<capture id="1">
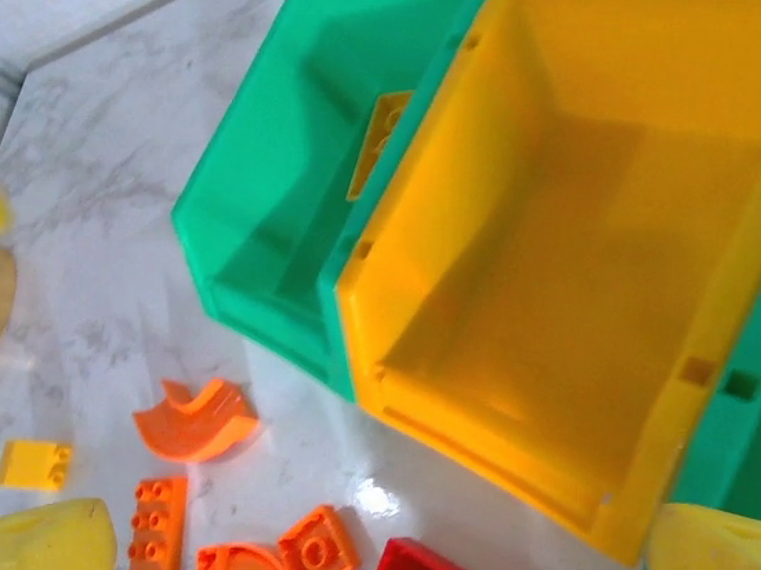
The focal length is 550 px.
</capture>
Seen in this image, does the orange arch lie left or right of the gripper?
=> Left
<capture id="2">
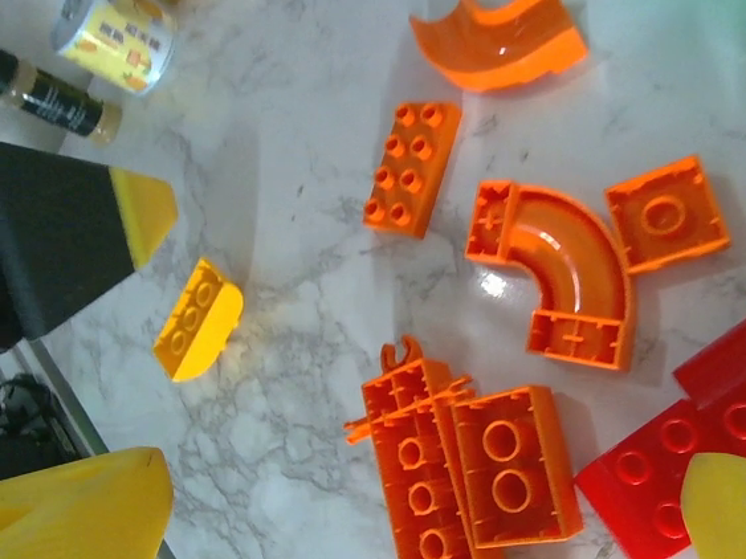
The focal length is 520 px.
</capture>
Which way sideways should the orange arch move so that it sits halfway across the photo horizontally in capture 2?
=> Left
